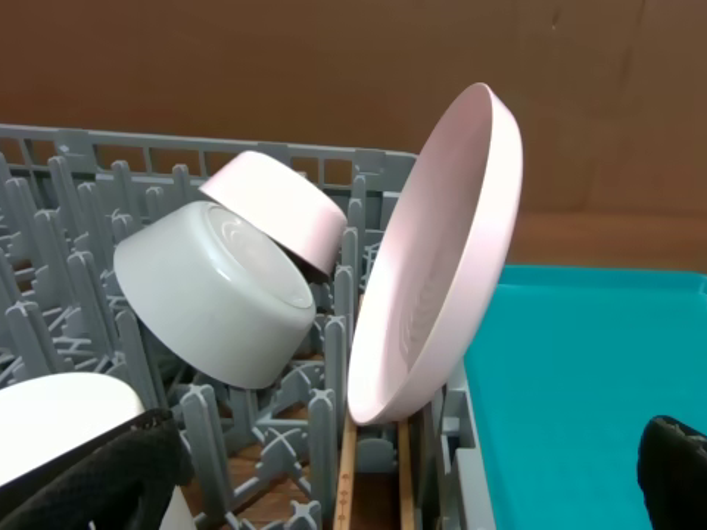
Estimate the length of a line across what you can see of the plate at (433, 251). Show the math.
Real size ~ 14.4 cm
Edge pixels: (379, 422), (499, 101)
Size in the image = sqrt((499 - 379)**2 + (422 - 101)**2) = 343 px
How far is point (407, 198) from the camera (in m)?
0.333
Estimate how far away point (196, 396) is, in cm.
19.3
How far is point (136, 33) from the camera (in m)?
0.493
